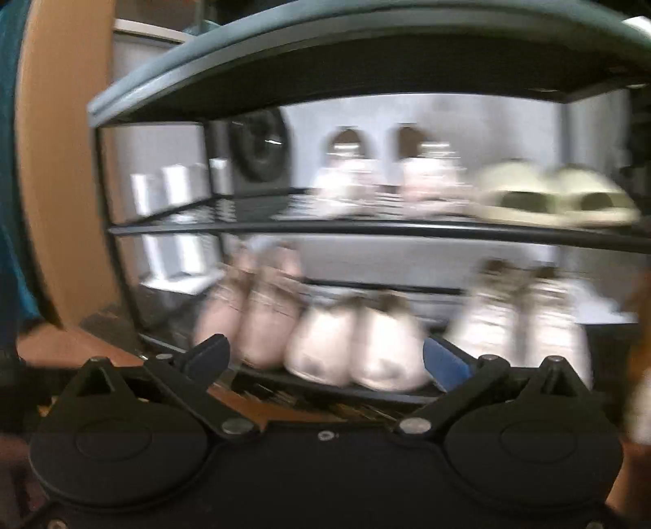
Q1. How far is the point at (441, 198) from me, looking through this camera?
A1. approximately 242 mm

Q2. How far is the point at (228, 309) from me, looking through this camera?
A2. approximately 448 mm

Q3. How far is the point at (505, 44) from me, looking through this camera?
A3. approximately 196 mm

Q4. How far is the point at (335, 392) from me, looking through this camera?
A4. approximately 335 mm

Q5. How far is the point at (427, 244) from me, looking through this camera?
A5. approximately 959 mm

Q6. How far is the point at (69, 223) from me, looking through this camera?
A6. approximately 577 mm

